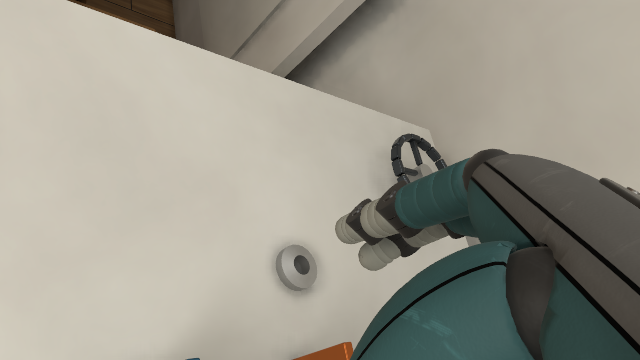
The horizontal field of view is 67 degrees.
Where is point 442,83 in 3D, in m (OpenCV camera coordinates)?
(0.299, -0.235, 1.185)

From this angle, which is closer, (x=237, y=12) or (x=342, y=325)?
(x=342, y=325)

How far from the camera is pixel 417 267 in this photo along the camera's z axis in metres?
0.78

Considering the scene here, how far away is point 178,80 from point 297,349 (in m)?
0.36

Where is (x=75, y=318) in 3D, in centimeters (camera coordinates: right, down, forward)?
(-21.0, 11.9, 41.7)

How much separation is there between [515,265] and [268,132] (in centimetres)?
62.5

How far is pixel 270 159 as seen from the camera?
0.67m

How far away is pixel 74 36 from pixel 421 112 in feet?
2.82

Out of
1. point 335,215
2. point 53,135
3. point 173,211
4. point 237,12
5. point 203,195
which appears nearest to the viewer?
point 53,135

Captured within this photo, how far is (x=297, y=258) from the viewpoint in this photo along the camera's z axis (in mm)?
608

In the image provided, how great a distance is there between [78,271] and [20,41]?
0.820 feet

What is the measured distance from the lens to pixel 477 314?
72 millimetres

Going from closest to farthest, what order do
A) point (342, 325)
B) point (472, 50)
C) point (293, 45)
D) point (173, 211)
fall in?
point (173, 211)
point (342, 325)
point (472, 50)
point (293, 45)

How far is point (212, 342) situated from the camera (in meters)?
0.49

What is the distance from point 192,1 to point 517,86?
140.0 centimetres

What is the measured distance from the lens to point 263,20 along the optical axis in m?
1.50

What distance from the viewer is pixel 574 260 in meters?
0.07

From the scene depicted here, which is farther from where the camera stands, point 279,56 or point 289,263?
point 279,56

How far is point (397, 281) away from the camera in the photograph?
2.388ft

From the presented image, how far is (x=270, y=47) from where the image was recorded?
1469mm

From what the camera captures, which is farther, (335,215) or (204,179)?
(335,215)

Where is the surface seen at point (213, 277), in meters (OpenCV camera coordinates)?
(-0.115, 0.105, 0.524)

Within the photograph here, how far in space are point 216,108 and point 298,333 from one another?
11.97 inches
